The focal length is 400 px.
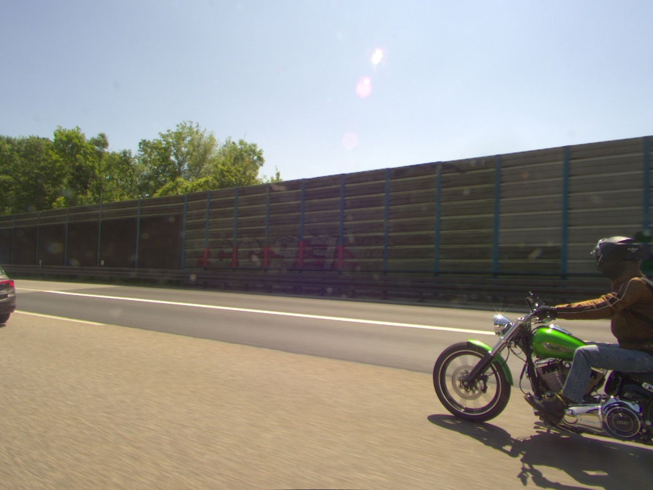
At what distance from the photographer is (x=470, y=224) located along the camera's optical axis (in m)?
14.3

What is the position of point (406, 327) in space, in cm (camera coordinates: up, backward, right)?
(-175, -885, 175)

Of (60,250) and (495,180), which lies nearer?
(495,180)

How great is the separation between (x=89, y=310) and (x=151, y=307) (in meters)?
1.62

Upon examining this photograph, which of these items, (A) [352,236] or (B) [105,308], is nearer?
(B) [105,308]

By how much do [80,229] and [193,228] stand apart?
11.0m

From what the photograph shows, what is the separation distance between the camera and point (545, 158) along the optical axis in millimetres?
13273

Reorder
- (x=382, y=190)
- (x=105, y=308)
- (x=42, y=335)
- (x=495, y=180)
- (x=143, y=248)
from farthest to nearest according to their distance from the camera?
(x=143, y=248) > (x=382, y=190) > (x=495, y=180) > (x=105, y=308) > (x=42, y=335)

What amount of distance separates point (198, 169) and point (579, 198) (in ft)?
91.4

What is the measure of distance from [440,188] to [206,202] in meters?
12.3

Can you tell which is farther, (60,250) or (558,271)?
(60,250)

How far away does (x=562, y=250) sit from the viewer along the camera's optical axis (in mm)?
12853

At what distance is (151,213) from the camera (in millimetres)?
23516

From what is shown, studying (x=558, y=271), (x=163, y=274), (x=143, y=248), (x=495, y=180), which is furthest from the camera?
(x=143, y=248)

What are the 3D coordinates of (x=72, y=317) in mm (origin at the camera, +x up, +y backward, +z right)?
(-1735, -9815, -6349)

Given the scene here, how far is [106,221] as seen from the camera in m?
25.6

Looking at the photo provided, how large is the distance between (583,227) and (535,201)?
5.13 feet

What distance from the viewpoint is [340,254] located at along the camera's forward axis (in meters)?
16.9

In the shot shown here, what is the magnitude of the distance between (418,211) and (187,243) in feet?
42.3

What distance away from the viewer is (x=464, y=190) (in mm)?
14494

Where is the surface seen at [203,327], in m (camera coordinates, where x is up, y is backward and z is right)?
(-1.70, -8.48, -2.63)

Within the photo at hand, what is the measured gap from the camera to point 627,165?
12.2 m

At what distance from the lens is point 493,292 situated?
12.5 m
